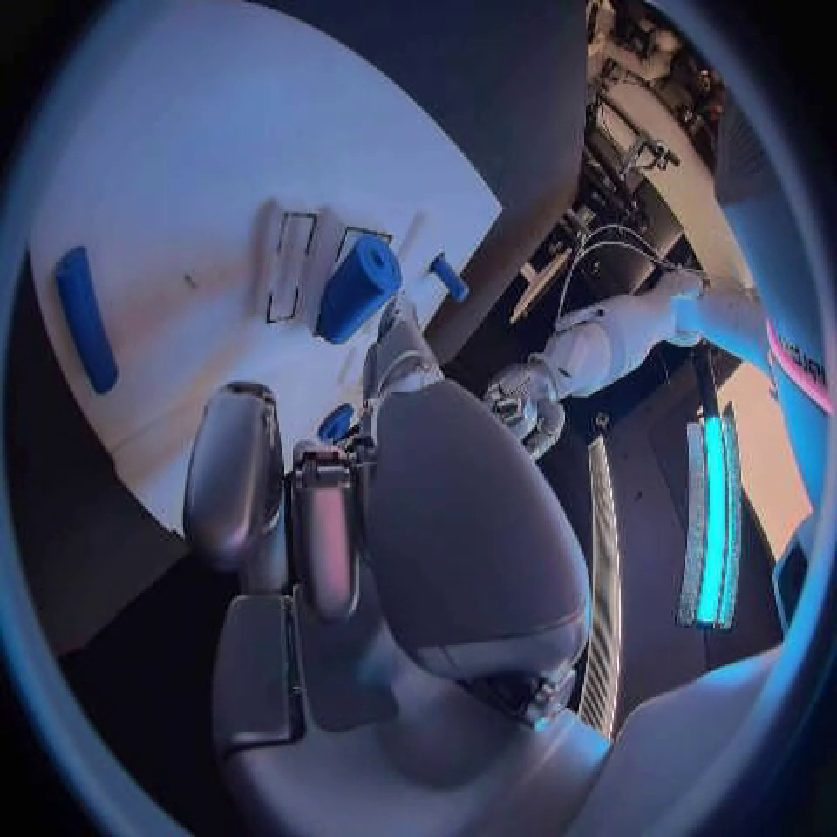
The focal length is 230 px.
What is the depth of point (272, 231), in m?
0.09
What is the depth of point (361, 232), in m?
0.11
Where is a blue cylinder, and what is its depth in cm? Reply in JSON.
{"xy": [367, 278], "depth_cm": 11.7}
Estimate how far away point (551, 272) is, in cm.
127.7
